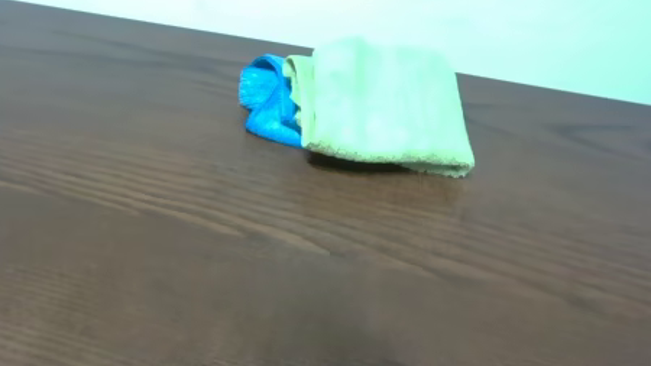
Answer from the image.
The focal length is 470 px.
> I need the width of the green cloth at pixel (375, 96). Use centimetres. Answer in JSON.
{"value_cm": 14.4}
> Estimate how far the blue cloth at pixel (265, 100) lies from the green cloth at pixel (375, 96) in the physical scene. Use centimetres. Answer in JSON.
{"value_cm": 10.2}
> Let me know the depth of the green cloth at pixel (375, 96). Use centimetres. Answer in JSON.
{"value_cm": 38.1}
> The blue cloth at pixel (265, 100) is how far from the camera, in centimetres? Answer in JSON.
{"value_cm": 42.5}
